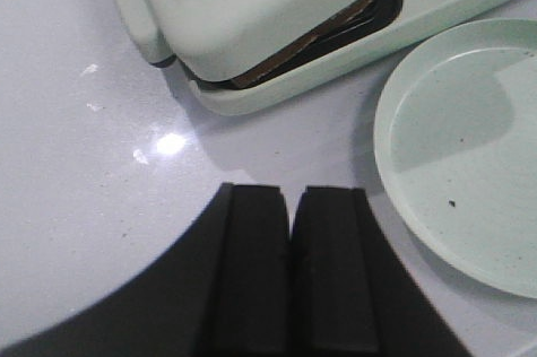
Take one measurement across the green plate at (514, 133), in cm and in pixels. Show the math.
Physical span ≈ 17.8 cm
Opposite edges: (514, 20), (514, 293)
Span in pixels = 293 - 20 = 273 px
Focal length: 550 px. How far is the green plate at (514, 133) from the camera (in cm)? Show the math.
Depth = focal length · physical span / span in pixels = 550 · 17.8 / 273 = 35.9 cm
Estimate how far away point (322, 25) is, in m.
0.32
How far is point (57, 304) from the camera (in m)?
0.33
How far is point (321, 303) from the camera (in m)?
0.08
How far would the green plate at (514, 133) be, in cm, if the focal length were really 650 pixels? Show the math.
Depth = focal length · physical span / span in pixels = 650 · 17.8 / 273 = 42.4 cm
